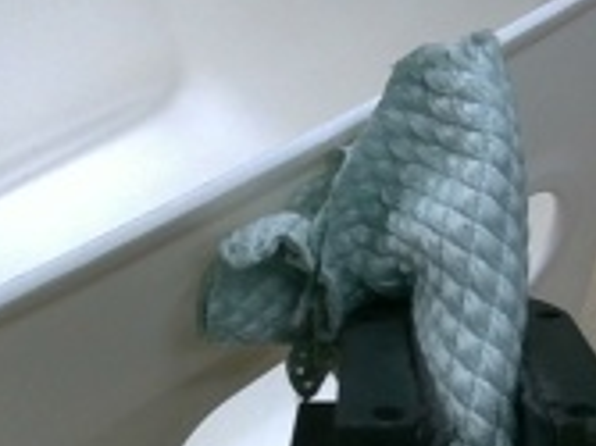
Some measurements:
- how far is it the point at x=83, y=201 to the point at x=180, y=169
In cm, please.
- The real-world distance between the point at x=83, y=201 and the point at x=180, y=169 is approximately 4.1 cm.
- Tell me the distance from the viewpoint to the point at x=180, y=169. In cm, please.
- The distance between the lens and the point at x=180, y=169 is 33.8 cm.
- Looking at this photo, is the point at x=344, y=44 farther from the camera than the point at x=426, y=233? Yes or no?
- yes
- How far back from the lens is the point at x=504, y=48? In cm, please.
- Looking through the camera, the point at x=504, y=48 is about 9.8 cm away.
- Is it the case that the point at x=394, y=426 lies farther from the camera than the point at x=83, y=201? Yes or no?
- no
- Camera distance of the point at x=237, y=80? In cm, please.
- The camera's distance to the point at x=237, y=80 comes out to 34.2 cm.
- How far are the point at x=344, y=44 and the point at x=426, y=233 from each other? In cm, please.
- The real-world distance between the point at x=344, y=44 and the point at x=426, y=233 is approximately 19.2 cm.
